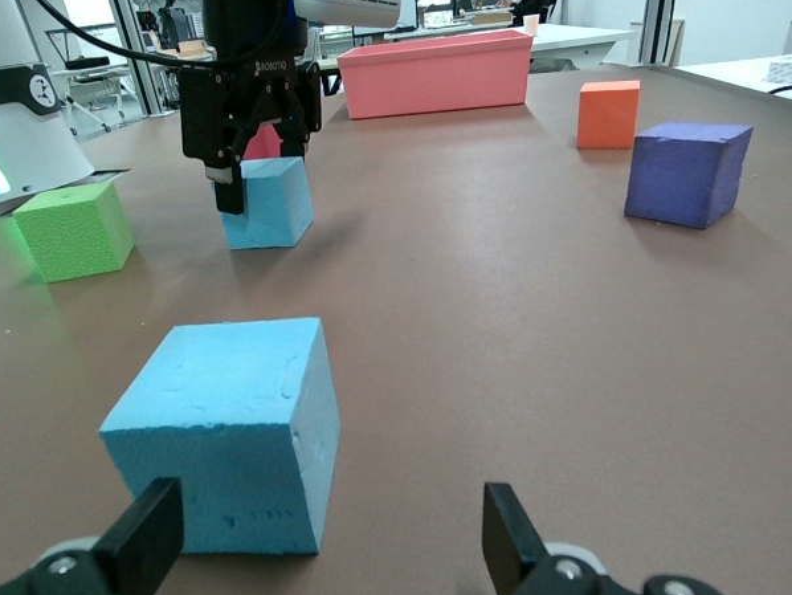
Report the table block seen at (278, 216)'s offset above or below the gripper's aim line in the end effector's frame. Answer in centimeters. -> Shift 10.2 cm up.
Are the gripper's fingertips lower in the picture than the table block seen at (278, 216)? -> Yes.
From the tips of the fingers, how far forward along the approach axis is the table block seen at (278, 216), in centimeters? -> 26.6 cm forward.
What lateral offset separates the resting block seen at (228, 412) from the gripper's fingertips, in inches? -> 1.3 in to the left, roughly.
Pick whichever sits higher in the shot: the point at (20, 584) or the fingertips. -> The fingertips are higher in the shot.
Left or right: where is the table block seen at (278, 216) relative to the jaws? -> Going by the photo, left.
